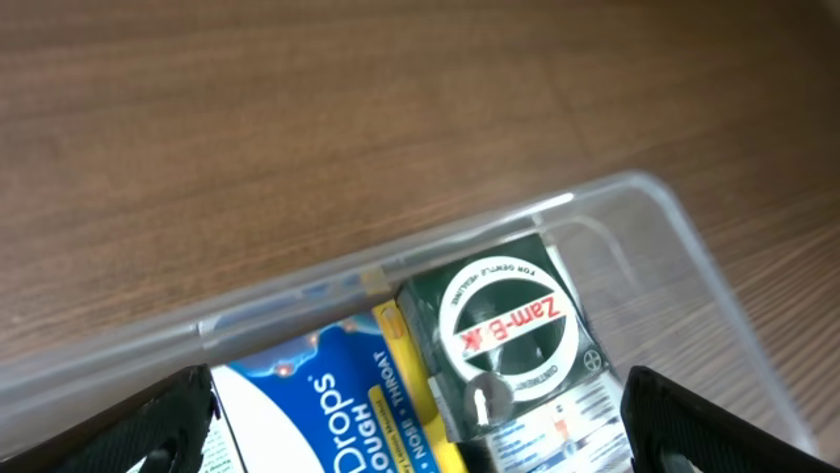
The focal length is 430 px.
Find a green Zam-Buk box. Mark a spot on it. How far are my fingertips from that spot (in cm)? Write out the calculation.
Where the fingertips would meet: at (417, 388), depth ≈ 9.5 cm
Green Zam-Buk box: at (488, 308), depth ≈ 16.4 cm
Forward = object depth - fingertip depth = 16.4 - 9.5 = 6.9 cm
Right of the fingertips ≈ 2.7 cm
Down from the fingertips ≈ -0.7 cm
Distance = sqrt(forward^2 + right^2 + down^2) = sqrt(6.9^2 + 2.7^2 + (-0.7)^2) = 7.4 cm
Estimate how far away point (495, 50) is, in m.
0.320
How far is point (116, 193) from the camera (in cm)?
20.7
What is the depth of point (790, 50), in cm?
45.6
